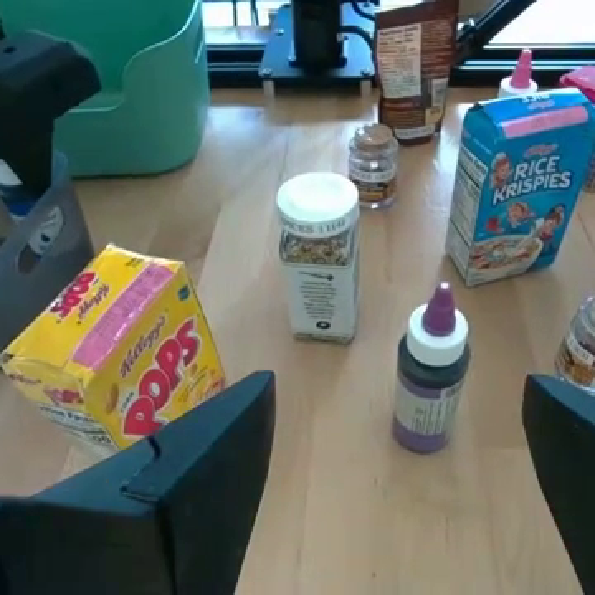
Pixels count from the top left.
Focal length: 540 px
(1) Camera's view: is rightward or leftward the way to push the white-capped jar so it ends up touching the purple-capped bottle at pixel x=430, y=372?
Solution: rightward
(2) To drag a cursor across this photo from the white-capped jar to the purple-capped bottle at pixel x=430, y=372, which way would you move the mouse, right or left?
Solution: right
